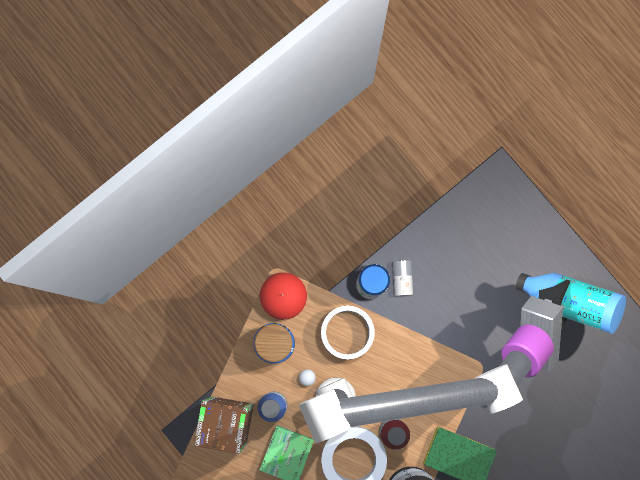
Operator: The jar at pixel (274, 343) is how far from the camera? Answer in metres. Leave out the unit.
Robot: 1.98
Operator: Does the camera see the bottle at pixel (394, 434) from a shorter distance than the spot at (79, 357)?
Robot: Yes.
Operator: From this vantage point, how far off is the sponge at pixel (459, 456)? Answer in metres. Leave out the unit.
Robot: 2.03
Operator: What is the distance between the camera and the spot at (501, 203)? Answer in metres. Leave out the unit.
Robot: 2.11
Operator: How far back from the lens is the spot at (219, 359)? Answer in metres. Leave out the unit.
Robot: 2.69
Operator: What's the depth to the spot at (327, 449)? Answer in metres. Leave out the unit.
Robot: 2.02
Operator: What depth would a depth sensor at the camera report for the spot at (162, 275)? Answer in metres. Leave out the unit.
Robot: 2.71
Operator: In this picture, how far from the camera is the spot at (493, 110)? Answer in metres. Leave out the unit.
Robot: 2.75
